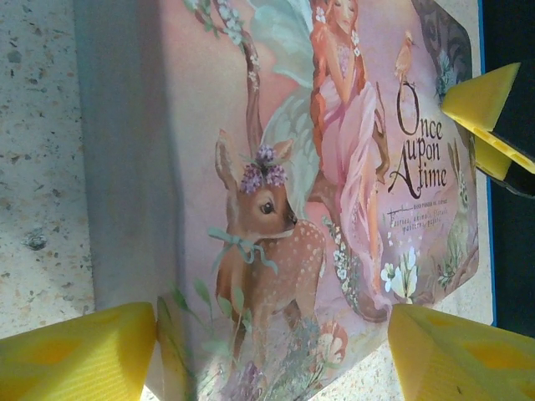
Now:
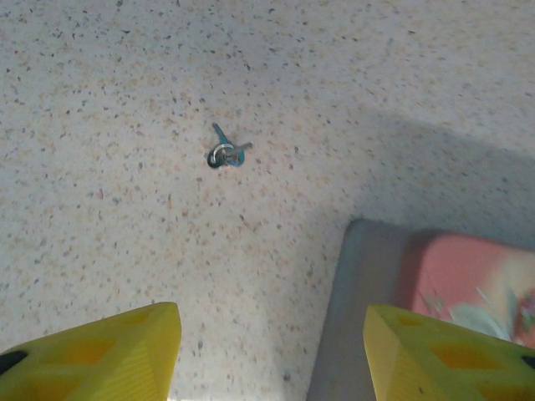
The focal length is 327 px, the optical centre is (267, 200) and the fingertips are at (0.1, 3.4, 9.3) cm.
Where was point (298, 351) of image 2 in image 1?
[47, 197]
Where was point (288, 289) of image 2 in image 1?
out of view
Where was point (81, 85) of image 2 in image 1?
out of view
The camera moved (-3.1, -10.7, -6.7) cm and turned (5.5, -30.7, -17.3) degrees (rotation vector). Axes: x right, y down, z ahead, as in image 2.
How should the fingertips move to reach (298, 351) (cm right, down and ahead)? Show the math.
Match in image 1: (47, 197)
Lens distortion: small
Corrected for the turn = (47, 197) rotated by (-5.5, 30.7, 17.3) degrees = (251, 196)
Parallax in y = 196 − 351 = -155 px
Pixels from centre = 196 − 200 = -4 px
Depth = (focal length × move down − pixels from centre × move ahead) ÷ parallax = (327 × (-10.7) − (-4) × (-6.7)) ÷ (-155) = (-3498.9 − 26.8) ÷ (-155) = -3525.7 ÷ (-155) = 22.7 cm
Right of the camera = (x − centre x) × depth ÷ focal length = (298 − 267) × 22.7 ÷ 327 = 2.2 cm
Down from the camera = (y − centre y) × depth ÷ focal length = (351 − 200) × 22.7 ÷ 327 = 10.5 cm
From the fingertips = (right, down, depth) − fingertips = (2.2, 10.5, 22.7) − (0.1, 3.4, 9.3) = (2.1, 7.1, 13.4) cm
Is that point where the fingertips would close? no
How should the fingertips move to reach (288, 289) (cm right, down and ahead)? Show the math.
Match in image 1: out of view, so can't triangulate
Estimated depth ≈ 22.0 cm
Right of the camera = (x − centre x) × depth ÷ focal length = (288 − 267) × 22.0 ÷ 327 = 1.4 cm
Down from the camera = (y − centre y) × depth ÷ focal length = (289 − 200) × 22.0 ÷ 327 = 6.0 cm
From the fingertips = (right, down, depth) − fingertips = (1.4, 6.0, 22.0) − (0.1, 3.4, 9.3) = (1.3, 2.6, 12.7) cm
Is that point where the fingertips would close? no
